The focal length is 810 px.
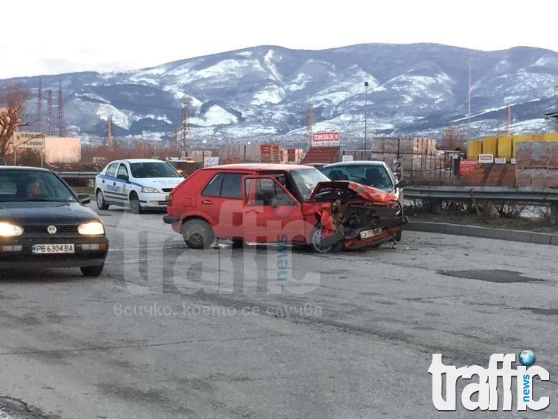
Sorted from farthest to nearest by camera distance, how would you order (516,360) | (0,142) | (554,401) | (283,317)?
1. (0,142)
2. (283,317)
3. (516,360)
4. (554,401)

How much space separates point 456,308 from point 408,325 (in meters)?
1.14

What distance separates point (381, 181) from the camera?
17703mm

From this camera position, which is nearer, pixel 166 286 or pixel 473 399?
pixel 473 399

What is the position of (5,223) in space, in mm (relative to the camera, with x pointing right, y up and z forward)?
(-3428, -180, 10219)

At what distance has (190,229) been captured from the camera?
1452 centimetres

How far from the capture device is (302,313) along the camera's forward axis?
868cm

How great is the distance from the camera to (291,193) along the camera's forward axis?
1403cm

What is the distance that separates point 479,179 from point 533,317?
3524 cm

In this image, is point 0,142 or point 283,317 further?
point 0,142

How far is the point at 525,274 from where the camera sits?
11.6 metres

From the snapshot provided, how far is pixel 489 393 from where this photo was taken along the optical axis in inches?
226

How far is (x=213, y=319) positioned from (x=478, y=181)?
116 ft

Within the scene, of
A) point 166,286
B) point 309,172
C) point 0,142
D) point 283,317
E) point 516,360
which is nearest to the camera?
point 516,360

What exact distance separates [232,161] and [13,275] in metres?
47.3

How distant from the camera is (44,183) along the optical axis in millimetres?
11898

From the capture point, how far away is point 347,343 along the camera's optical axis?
7238mm

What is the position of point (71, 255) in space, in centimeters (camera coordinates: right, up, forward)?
(-267, -60, 1049)

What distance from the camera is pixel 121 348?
707 cm

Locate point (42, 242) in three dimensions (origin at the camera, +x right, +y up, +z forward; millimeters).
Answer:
(-2973, -417, 10250)

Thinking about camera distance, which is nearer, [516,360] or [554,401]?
[554,401]

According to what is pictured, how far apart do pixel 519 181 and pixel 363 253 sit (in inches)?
638

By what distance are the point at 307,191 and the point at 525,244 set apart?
463cm
